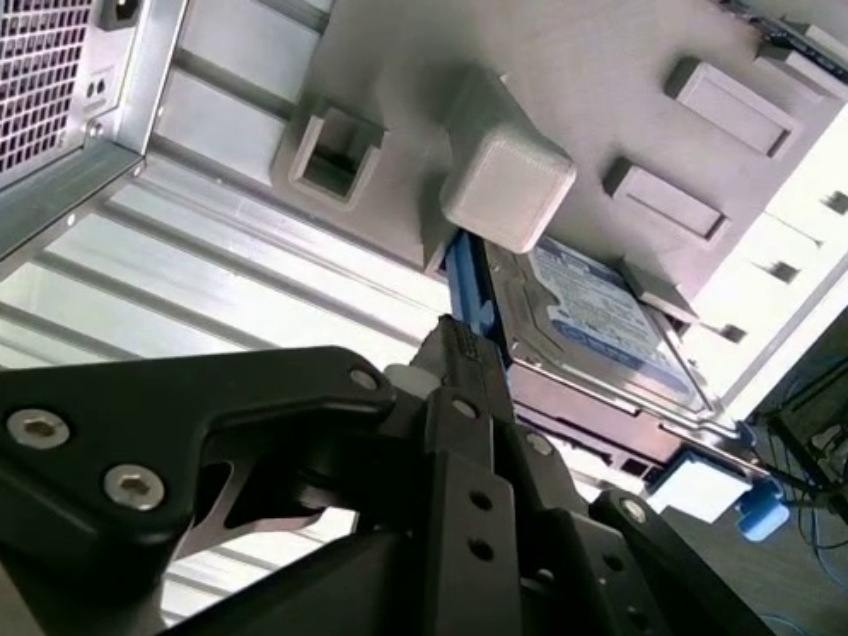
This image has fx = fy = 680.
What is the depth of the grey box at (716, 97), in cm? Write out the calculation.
Real size ≈ 6.0 cm
Opposite edges: (676, 71), (790, 144)
Size in pixels = √((790 - 676)² + (144 - 71)²) = 135 px
Depth = focal length × real size / size in pixels = 680 × 6.0 / 135 = 30.2 cm
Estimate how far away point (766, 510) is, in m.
0.216
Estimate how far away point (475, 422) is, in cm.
11.9
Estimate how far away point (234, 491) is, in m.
0.100
